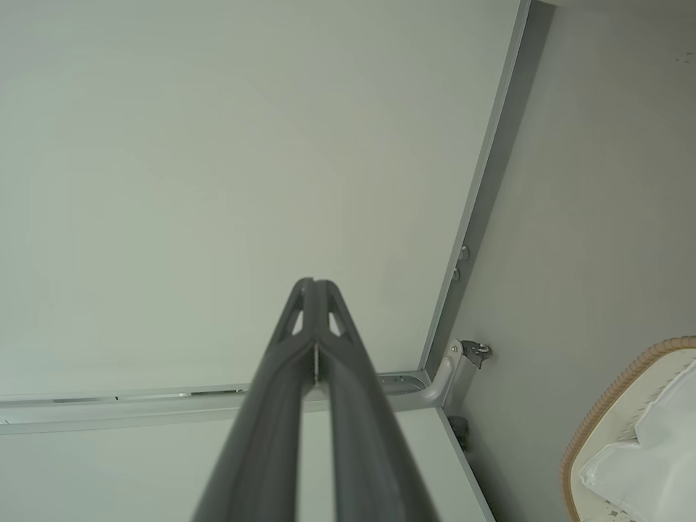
**What's the z-distance of point 3,138 from the camera?**
0.516 m

**Depth order question: does point 631,219 come after point 694,359 going away from the camera? Yes or no?**
Yes

**Depth to point 193,381, please.**
0.904 m

**I want the one farther from the camera, point 64,397 or point 549,261.**
Point 64,397

**Give me the range from the camera to point 633,106.**
0.512 m

**I'd like to know the distance between point 694,359 and point 193,381.**
0.941 m

